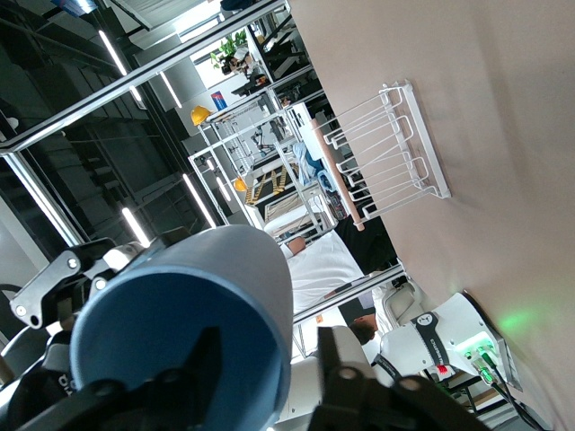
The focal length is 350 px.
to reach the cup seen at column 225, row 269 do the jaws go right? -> no
